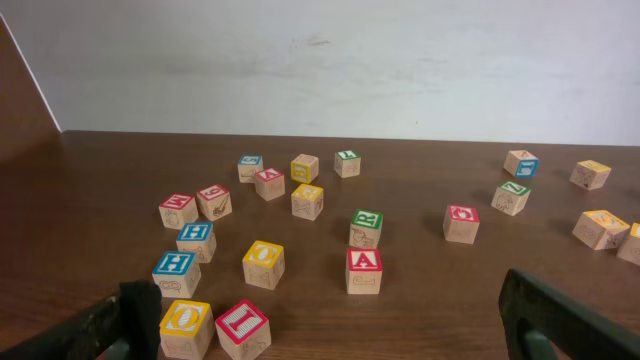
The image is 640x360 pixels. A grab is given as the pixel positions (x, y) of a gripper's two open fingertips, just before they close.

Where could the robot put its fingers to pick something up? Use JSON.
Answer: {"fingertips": [[253, 195], [286, 183]]}

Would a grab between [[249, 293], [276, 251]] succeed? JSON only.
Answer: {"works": true}

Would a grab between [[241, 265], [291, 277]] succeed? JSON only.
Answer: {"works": true}

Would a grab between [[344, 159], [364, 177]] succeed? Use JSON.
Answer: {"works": true}

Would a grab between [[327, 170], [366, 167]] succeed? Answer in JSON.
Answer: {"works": true}

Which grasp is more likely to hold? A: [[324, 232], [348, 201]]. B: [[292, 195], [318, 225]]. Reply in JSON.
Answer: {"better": "B", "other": "misses"}

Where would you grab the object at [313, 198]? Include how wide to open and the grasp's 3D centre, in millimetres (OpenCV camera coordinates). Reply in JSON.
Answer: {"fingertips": [[289, 202], [327, 213]], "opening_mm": 53, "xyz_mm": [-15, 34, 410]}

